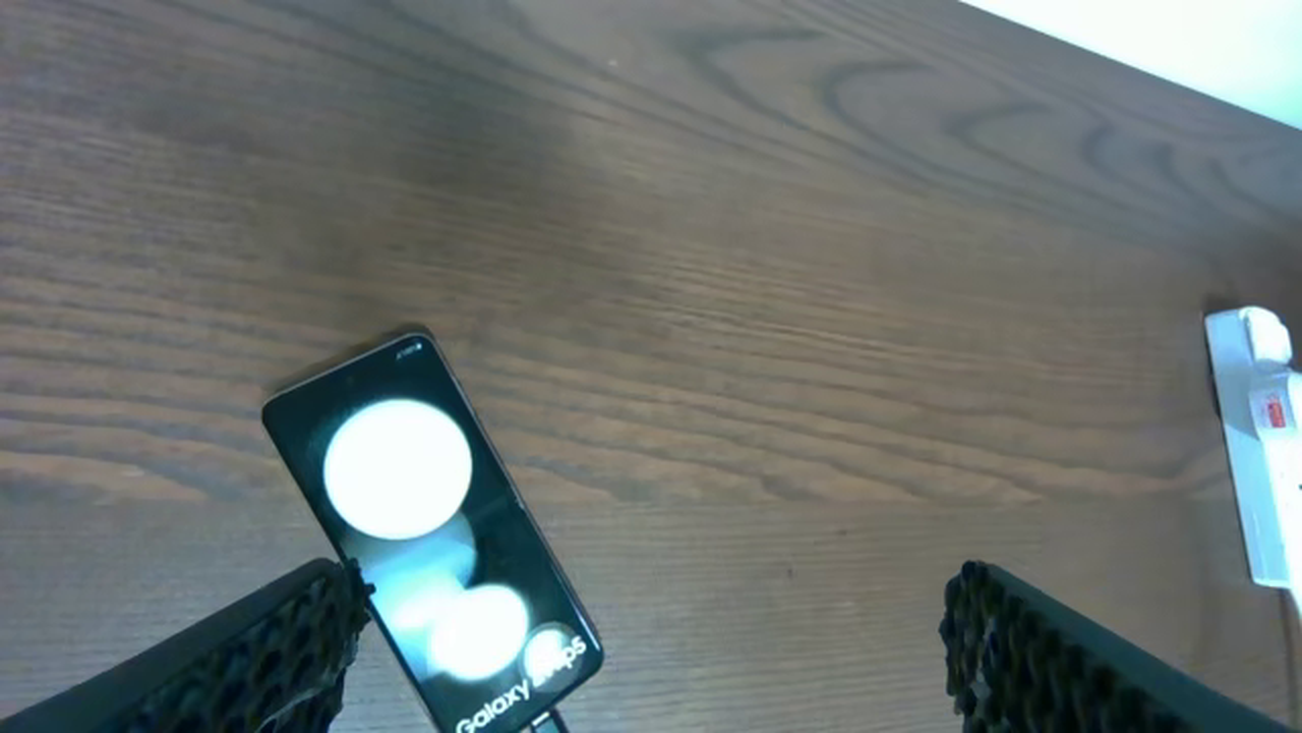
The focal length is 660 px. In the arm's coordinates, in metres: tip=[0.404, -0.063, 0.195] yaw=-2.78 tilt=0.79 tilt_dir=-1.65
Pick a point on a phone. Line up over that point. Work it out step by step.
Phone: pixel (387, 448)
Where the gripper would land: (462, 553)
Offset right in the image ≈ -0.033 m
Offset up in the image ≈ 0.041 m
Image right, in the arm's axes = (cos(yaw), sin(yaw)) = (cos(-2.78), sin(-2.78)) = (-0.935, -0.354)
Image up, in the arm's axes = (-sin(yaw), cos(yaw)) = (0.354, -0.935)
Move = offset right * image right + offset up * image up = -0.033 * (-0.935, -0.354) + 0.041 * (0.354, -0.935) = (0.045, -0.027) m
New position = tip + move = (0.404, -0.063) + (0.045, -0.027) = (0.449, -0.090) m
Distance to move = sqrt(0.045^2 + (-0.027)^2) = 0.052 m
Already lined up (within 0.02 m)? 0.052 >= 0.02, so no
